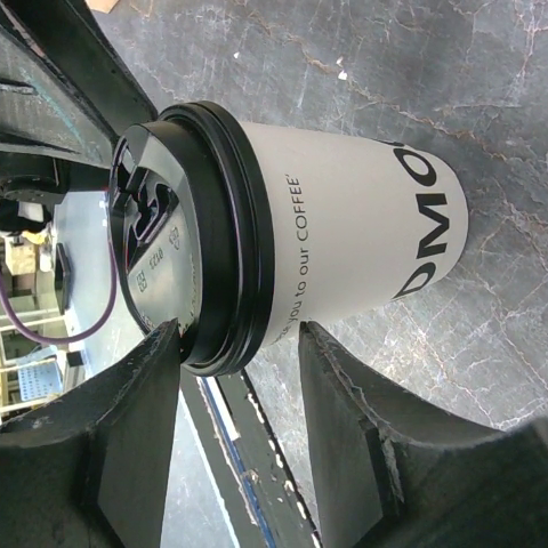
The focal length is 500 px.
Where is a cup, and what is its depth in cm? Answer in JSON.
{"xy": [282, 225], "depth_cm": 13.1}
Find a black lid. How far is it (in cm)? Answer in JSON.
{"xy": [192, 239], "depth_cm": 12.9}
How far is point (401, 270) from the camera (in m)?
0.17
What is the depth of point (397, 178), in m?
0.16
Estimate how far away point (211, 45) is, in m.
0.36
